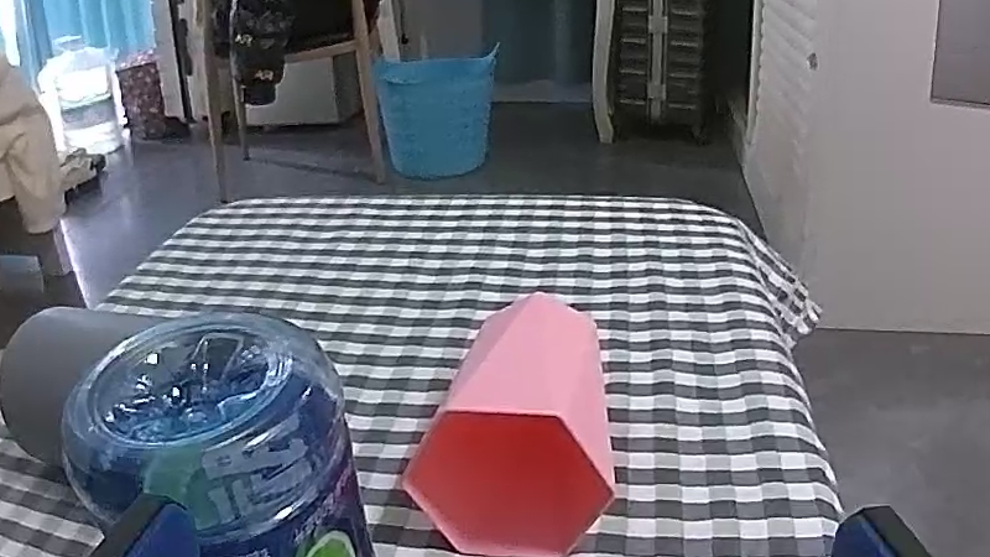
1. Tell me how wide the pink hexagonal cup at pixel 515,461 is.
about 57 millimetres
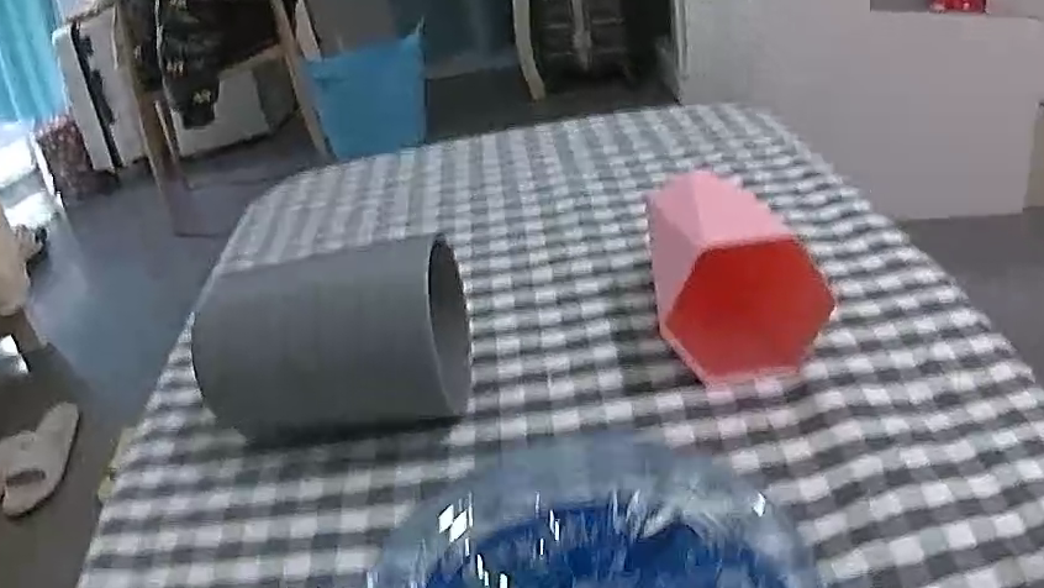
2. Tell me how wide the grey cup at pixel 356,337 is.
about 66 millimetres
